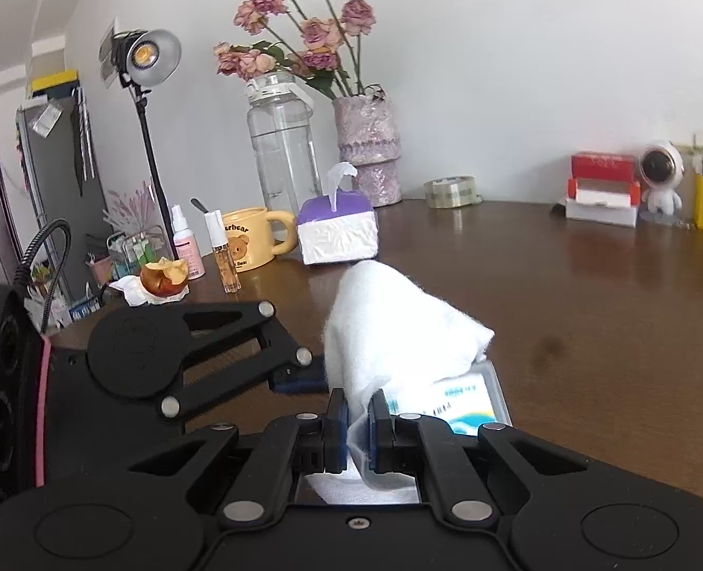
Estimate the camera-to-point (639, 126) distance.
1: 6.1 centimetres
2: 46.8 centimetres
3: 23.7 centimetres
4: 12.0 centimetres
2
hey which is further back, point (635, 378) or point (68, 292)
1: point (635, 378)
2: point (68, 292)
2
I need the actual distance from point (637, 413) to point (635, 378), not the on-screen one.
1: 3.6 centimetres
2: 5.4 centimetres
1
